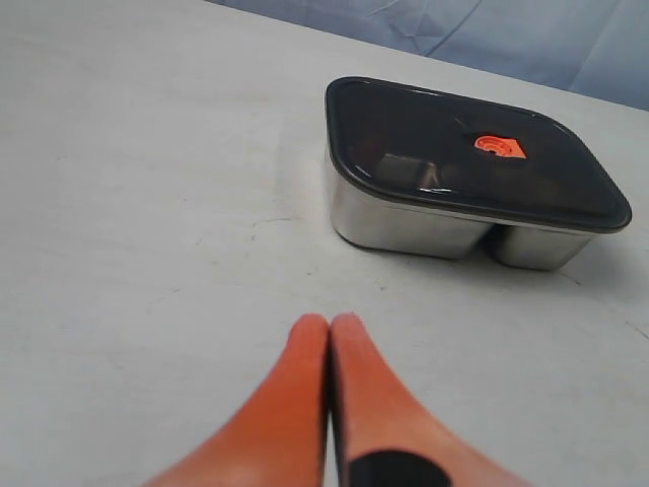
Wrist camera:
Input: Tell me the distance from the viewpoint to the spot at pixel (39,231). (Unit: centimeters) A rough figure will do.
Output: 31cm.
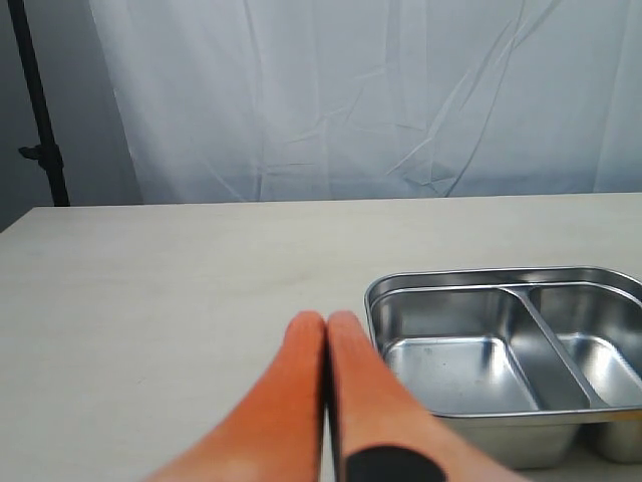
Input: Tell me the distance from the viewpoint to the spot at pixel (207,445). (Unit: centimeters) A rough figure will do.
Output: 7cm.
